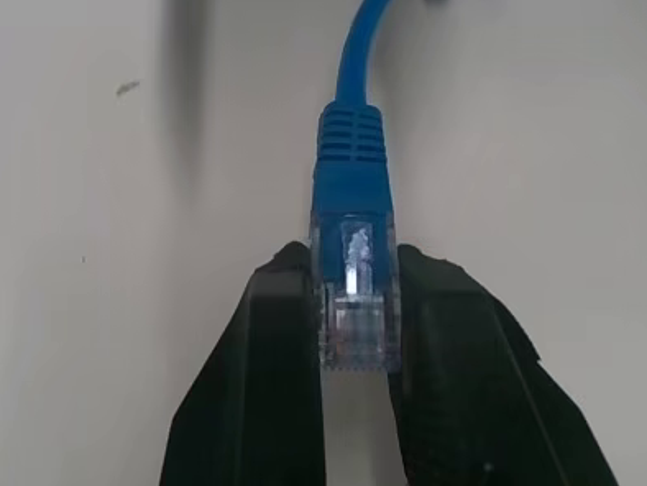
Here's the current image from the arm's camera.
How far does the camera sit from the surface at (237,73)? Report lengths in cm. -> about 14.9cm
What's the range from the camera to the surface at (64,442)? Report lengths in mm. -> about 114mm
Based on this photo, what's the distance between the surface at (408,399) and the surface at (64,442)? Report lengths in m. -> about 0.068m
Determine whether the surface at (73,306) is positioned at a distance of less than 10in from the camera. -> yep
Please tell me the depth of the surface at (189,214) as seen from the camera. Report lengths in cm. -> about 13.4cm
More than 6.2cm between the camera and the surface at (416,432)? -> yep
